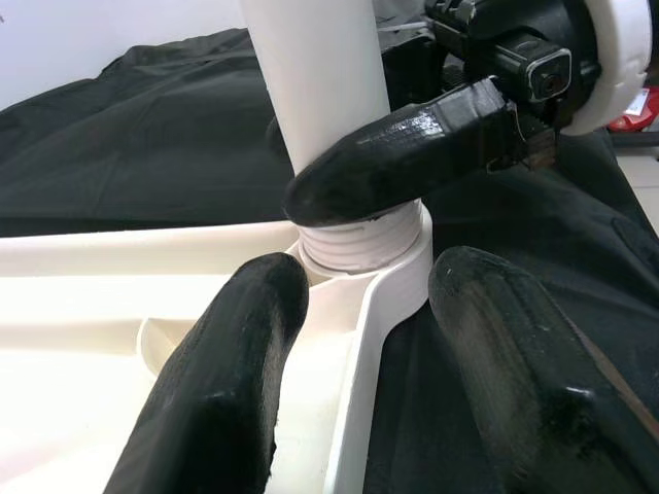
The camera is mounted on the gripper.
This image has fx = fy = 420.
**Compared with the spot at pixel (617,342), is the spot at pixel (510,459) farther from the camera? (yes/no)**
No.

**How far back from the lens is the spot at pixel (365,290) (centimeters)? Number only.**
14.9

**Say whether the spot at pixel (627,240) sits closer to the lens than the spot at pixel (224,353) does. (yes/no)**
No.

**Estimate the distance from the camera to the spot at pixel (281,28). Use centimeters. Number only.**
11.2

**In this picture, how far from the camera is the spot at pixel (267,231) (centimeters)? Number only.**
18.0

